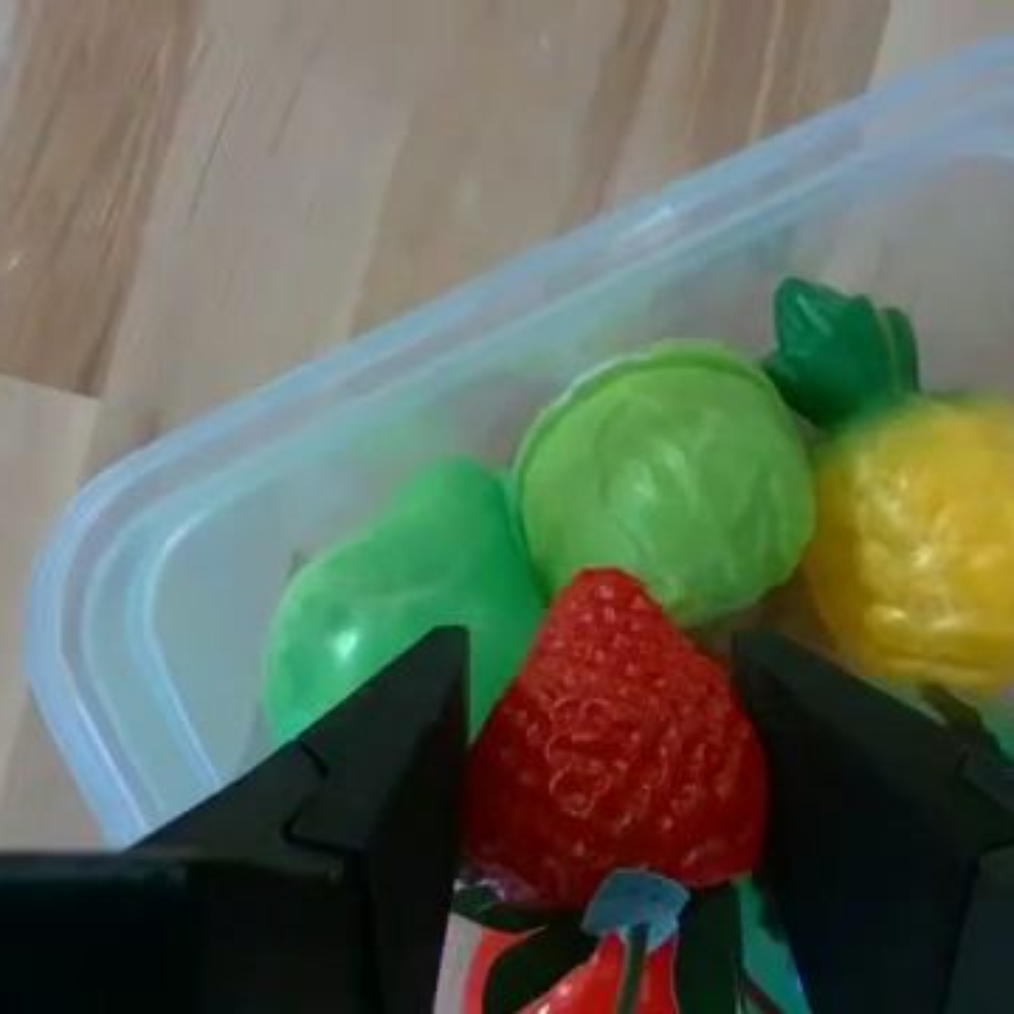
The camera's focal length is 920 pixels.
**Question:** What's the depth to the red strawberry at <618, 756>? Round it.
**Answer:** 9 cm or so.

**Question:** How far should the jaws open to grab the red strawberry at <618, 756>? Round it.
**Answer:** Maybe 3 cm.

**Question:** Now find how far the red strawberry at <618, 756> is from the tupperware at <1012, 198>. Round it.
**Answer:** 17 cm or so.

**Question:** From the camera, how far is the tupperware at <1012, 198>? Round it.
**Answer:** It's about 19 cm away.

